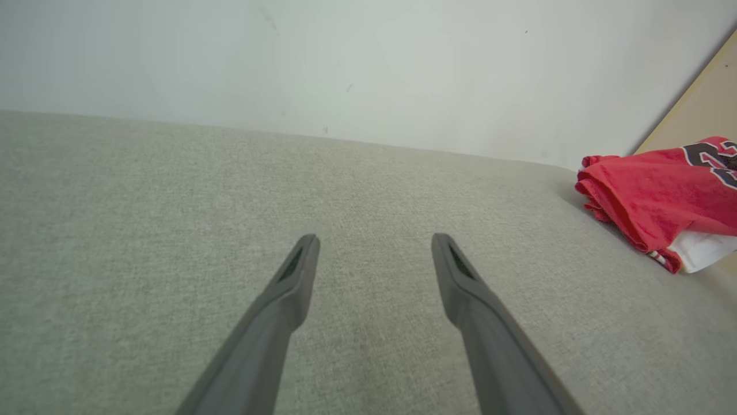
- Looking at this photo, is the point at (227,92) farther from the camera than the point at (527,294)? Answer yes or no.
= Yes.
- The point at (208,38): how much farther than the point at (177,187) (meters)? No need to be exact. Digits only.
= 0.25
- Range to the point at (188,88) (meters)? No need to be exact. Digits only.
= 0.46
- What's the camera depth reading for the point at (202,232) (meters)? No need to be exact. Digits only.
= 0.15
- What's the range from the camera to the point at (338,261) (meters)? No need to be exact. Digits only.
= 0.15
